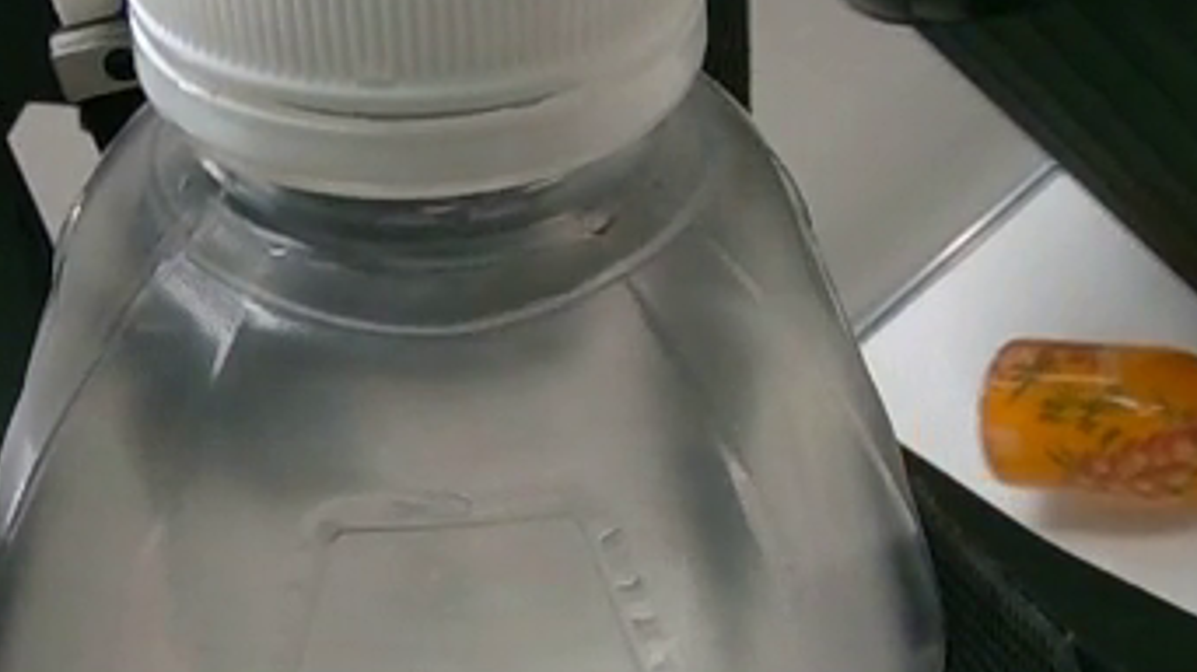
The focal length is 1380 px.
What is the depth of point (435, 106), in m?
0.084
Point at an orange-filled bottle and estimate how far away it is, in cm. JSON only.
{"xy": [1132, 425], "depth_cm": 52.0}
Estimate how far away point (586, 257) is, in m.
0.095
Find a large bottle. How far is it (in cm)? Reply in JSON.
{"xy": [453, 645], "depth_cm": 9.7}
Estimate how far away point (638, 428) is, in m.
0.097
